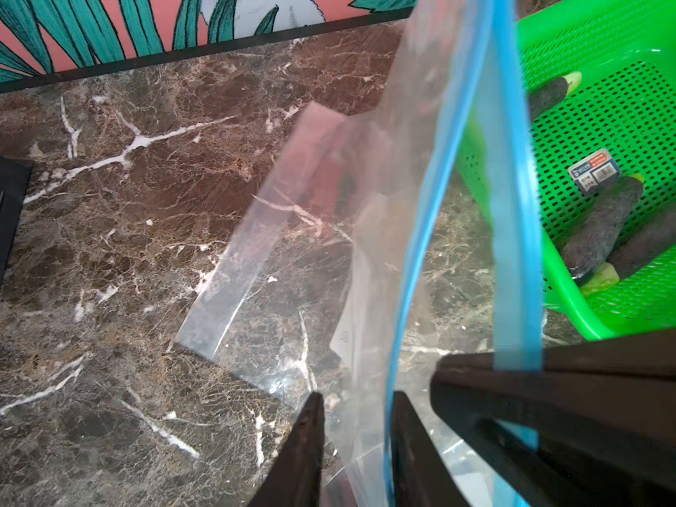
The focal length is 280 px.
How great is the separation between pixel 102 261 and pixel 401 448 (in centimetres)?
33.2

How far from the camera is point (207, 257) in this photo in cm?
29.2

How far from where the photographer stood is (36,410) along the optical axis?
0.272 metres

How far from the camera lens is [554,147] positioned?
30.1 cm

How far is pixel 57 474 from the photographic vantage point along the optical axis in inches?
10.38

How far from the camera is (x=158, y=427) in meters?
0.268

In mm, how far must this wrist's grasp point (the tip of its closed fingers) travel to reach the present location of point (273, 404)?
202

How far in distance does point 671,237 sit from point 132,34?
60.1 cm

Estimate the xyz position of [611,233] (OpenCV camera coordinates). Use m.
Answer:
(0.254, -0.017, 0.247)

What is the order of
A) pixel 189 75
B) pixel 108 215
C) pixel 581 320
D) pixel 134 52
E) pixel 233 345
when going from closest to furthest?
pixel 581 320 < pixel 233 345 < pixel 108 215 < pixel 189 75 < pixel 134 52

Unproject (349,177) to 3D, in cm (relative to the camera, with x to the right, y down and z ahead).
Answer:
(1.3, -7.7, 30.3)

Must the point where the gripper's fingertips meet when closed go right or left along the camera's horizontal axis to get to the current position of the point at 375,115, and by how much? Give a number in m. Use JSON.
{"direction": "right", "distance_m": 0.037}

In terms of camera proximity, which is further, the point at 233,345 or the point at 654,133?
the point at 654,133

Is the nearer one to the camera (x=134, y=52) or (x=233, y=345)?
(x=233, y=345)

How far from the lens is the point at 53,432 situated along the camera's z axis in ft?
0.883

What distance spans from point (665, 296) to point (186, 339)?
42.5 cm

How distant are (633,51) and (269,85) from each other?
43.3 cm

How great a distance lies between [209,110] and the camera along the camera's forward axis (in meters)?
0.318

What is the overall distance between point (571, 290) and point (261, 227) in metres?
0.265

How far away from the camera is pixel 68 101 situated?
0.322 m

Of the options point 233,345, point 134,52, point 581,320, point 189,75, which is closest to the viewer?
point 581,320

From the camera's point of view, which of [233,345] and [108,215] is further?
[108,215]

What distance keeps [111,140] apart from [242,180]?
146 mm

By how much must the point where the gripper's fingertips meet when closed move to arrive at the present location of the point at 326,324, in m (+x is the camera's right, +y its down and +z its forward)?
(-0.017, 0.016, 0.183)

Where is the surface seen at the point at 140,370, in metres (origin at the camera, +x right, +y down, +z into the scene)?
(-0.180, 0.100, 0.276)

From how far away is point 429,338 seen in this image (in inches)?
10.84

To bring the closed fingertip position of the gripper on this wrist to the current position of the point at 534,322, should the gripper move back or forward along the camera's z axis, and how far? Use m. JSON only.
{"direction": "back", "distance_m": 0.025}
